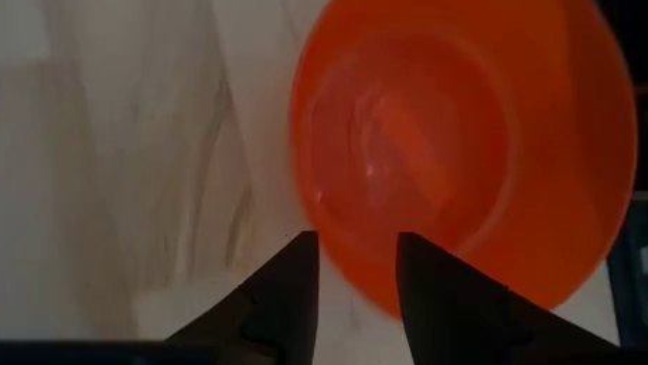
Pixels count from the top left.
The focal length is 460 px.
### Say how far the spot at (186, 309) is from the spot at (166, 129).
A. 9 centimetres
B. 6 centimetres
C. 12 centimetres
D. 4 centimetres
B

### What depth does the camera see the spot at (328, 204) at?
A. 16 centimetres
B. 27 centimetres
A

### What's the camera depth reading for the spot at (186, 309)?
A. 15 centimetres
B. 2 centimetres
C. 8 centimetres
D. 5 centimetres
A

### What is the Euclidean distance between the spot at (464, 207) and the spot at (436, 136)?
3 centimetres.

